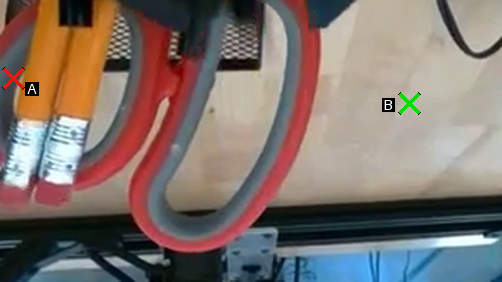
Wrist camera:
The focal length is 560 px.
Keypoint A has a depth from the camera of 118 mm.
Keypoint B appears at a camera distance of 383 mm.
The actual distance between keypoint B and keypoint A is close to 309 mm.
